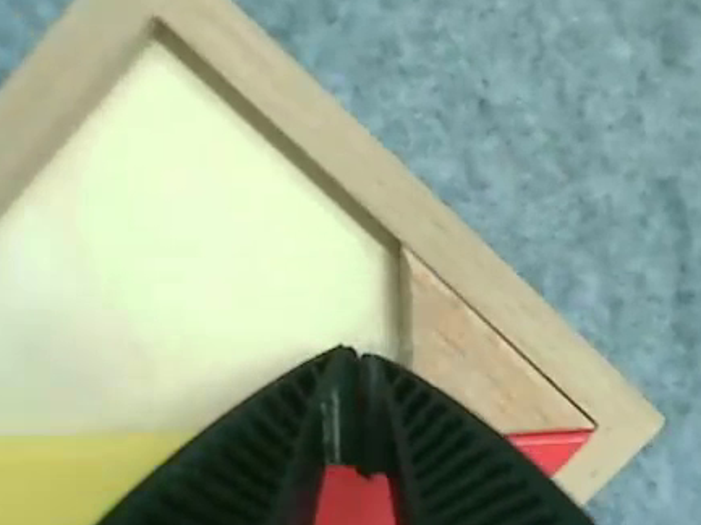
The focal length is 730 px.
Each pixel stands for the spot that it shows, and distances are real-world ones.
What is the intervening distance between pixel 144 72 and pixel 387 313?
0.188ft

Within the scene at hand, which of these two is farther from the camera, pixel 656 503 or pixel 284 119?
pixel 656 503

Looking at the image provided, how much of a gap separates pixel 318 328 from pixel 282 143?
0.110ft

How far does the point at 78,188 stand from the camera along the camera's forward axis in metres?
0.12

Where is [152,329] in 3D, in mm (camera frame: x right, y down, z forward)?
(-34, 12, 131)

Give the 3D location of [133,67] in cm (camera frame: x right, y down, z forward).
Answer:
(-3.4, -3.1, 11.8)

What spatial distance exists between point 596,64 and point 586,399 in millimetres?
60

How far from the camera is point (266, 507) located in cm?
9.1

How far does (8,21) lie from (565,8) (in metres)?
0.09

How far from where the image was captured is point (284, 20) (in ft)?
0.40

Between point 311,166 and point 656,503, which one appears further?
point 656,503

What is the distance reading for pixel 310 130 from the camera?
0.12 meters

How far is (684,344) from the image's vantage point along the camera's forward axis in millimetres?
137

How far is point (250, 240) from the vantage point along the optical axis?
5.03 inches

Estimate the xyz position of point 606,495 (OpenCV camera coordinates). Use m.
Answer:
(0.050, 0.046, 0.143)

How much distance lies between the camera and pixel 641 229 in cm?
13.1

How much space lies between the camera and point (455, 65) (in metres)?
0.12

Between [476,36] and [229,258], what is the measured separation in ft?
0.19

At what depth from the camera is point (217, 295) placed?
0.426 ft

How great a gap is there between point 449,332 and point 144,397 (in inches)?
2.17
